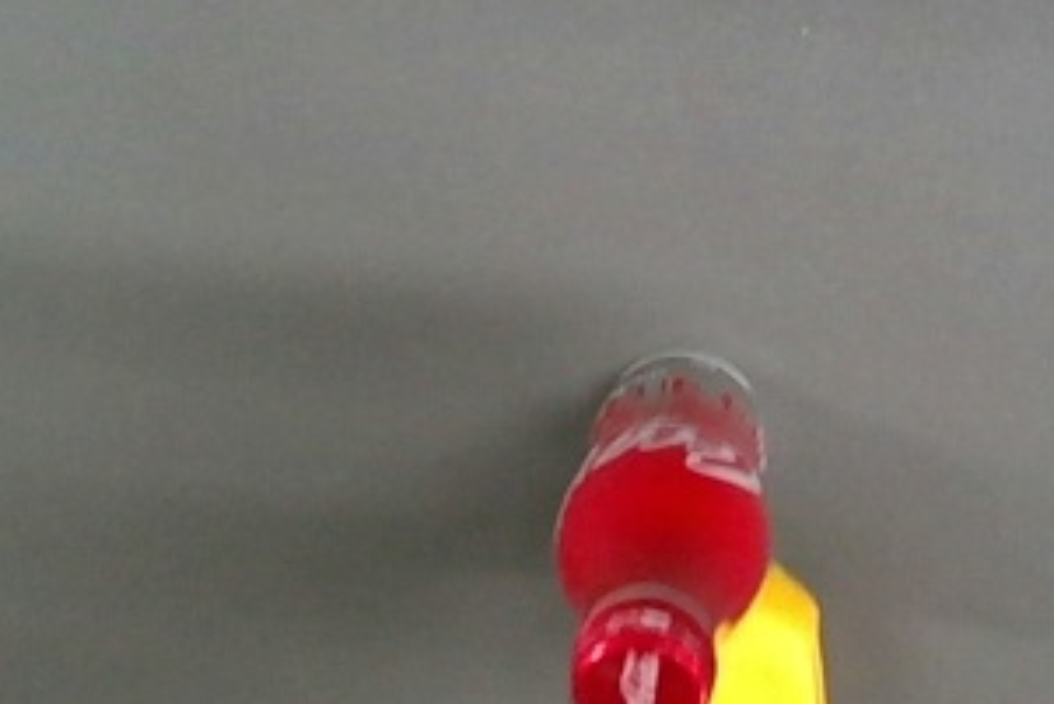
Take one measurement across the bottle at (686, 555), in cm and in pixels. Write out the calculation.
Actual size ≈ 4.8 cm
Edge pixels: (558, 555), (768, 555)
Size in pixels = 768 - 558 = 210 px
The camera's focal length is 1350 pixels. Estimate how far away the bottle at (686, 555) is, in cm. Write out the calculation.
Depth = focal length × actual size / size in pixels = 1350 × 4.8 / 210 = 30.9 cm
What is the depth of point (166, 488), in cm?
43.5
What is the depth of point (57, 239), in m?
0.414
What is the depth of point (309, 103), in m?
0.403
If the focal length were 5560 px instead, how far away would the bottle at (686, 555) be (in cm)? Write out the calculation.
Depth = focal length × actual size / size in pixels = 5560 × 4.8 / 210 = 127.1 cm
